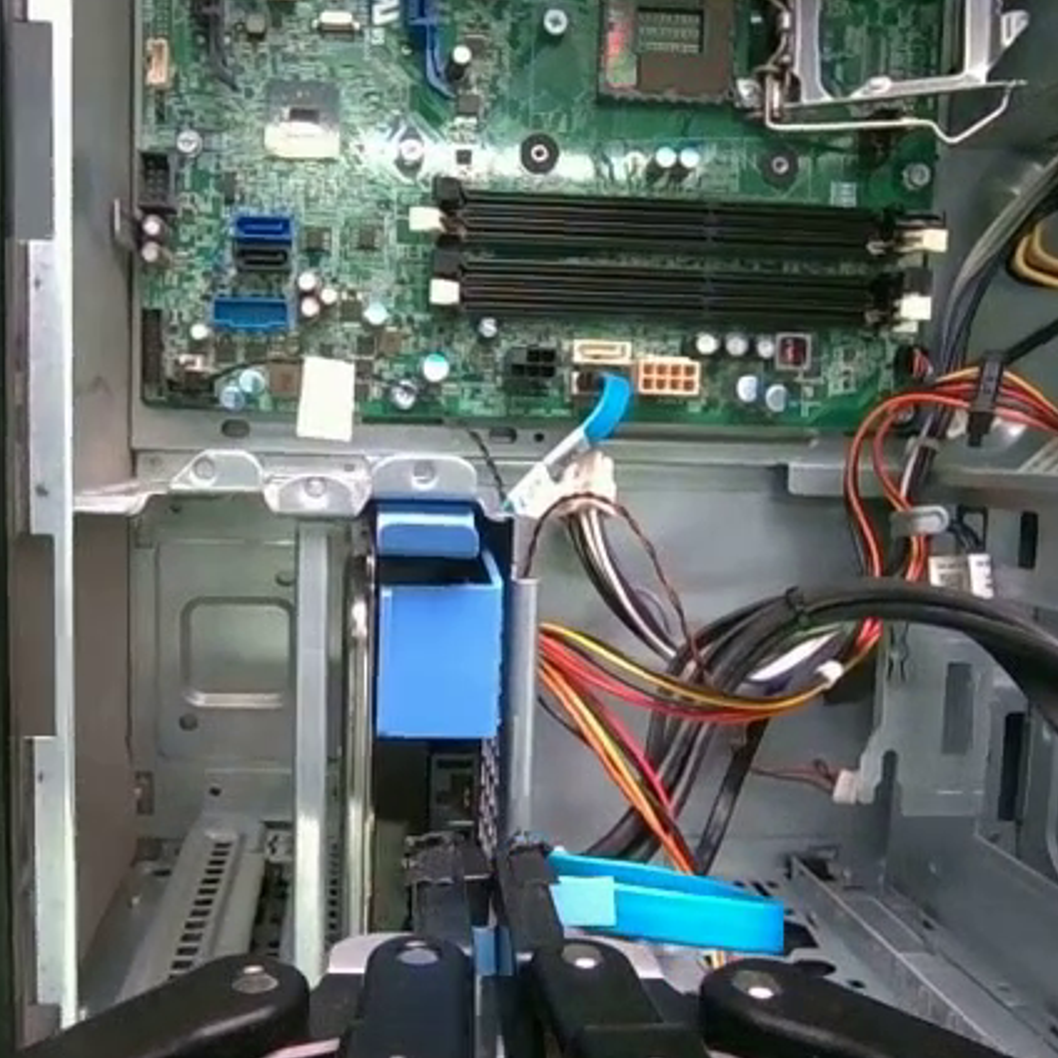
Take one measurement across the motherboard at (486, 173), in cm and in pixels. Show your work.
True size ≈ 24.6 cm
Endpoints: (135, 173), (934, 173)
Apparent size = 934 - 135 = 799 px
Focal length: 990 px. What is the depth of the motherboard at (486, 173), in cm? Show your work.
Depth = focal length * true size / apparent size = 990 * 24.6 / 799 = 30.5 cm
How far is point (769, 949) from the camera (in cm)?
16.7
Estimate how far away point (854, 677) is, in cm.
32.6
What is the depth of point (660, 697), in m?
0.257
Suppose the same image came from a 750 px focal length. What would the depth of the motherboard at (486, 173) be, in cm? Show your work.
Depth = focal length * true size / apparent size = 750 * 24.6 / 799 = 23.1 cm
